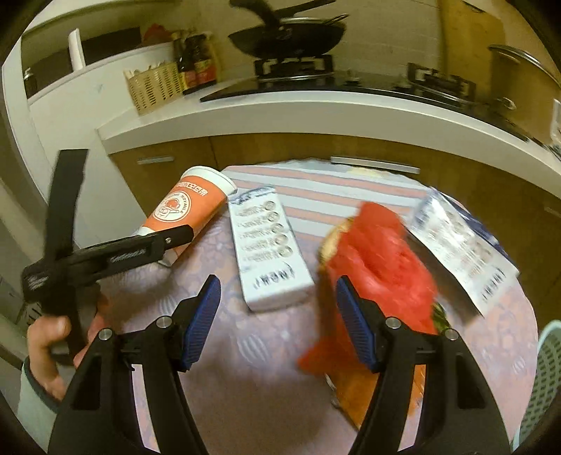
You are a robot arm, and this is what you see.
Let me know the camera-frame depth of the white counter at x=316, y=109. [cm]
About 26.1 cm.
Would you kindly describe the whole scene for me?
This looks like a kitchen, with several colourful packaged items on a pale counter in front of a black gripper. A hand holds another black device at the left. Behind the counter there is a raised ledge with a dark wok on a stove, some bottles and a small basket.
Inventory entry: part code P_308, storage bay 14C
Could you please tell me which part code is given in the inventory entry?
P_308
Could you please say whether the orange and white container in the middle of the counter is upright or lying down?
It appears to be standing upright on the counter.
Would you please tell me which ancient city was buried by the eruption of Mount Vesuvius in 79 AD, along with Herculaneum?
Pompeii
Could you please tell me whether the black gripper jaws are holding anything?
No, the jaws at the bottom of the view are apart with nothing held between them.
